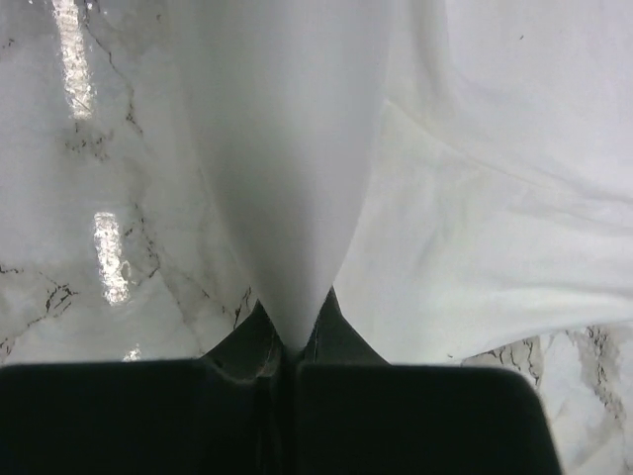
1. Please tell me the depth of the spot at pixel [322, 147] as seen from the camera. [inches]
6.0 in
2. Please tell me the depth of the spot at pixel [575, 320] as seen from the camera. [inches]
8.5 in
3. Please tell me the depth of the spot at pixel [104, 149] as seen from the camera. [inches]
5.6 in
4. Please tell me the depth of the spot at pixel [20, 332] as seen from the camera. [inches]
5.8 in
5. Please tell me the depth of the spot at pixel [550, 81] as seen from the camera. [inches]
6.9 in
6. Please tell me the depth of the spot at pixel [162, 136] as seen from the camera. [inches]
5.7 in
